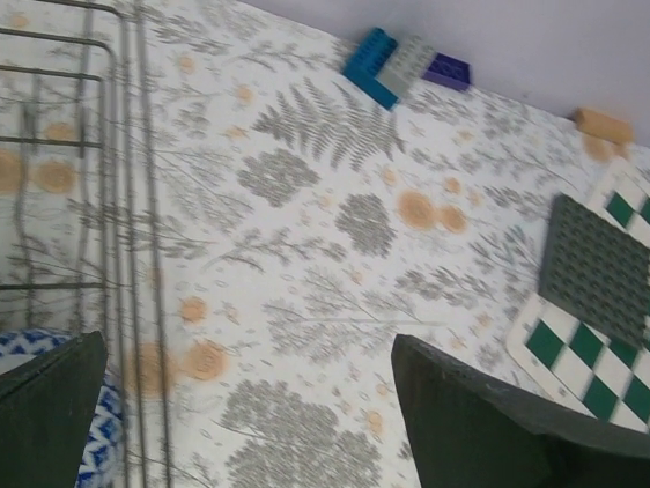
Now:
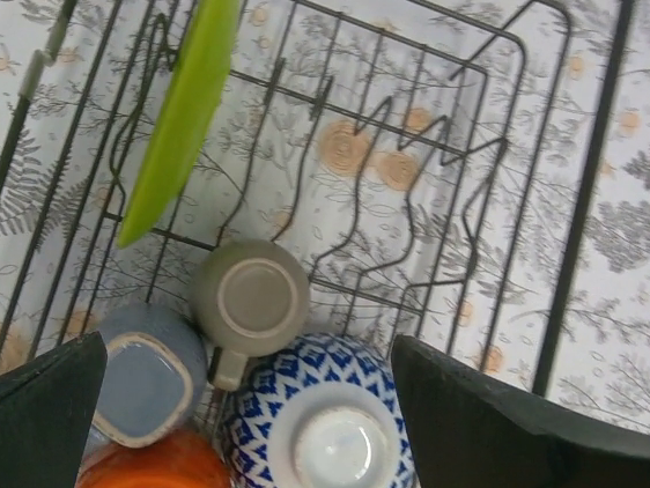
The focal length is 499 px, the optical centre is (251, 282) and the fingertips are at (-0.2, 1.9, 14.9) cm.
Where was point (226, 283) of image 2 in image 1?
out of view
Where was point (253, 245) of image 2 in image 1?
out of view
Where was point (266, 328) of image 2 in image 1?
out of view
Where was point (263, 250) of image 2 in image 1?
out of view
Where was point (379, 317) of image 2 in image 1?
[77, 306]
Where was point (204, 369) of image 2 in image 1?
out of view
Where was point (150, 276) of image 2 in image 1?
out of view
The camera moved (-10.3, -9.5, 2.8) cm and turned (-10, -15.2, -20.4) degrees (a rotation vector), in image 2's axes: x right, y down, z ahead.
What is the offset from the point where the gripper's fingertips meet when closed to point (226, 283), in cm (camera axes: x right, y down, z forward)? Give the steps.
Match in image 1: out of view, so can't triangulate
Estimated depth ~ 24.5 cm
Right of the camera = (x - centre x) * depth / focal length = (226 - 251) * 24.5 / 499 = -1.2 cm
Down from the camera = (y - centre y) * depth / focal length = (283 - 282) * 24.5 / 499 = 0.0 cm
Offset = (right, down, depth) - fingertips = (-1.2, 0.0, 24.5) - (-0.2, 1.9, 14.9) = (-1.0, -1.9, 9.6) cm
Is that point where the fingertips would close? no
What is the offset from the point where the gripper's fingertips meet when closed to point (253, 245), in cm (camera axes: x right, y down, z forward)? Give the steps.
Match in image 1: out of view, so can't triangulate
Estimated depth ~ 25.3 cm
Right of the camera = (x - centre x) * depth / focal length = (253 - 251) * 25.3 / 499 = 0.1 cm
Down from the camera = (y - centre y) * depth / focal length = (245 - 282) * 25.3 / 499 = -1.9 cm
Offset = (right, down, depth) - fingertips = (0.1, -1.9, 25.3) - (-0.2, 1.9, 14.9) = (0.3, -3.8, 10.4) cm
Is that point where the fingertips would close? no
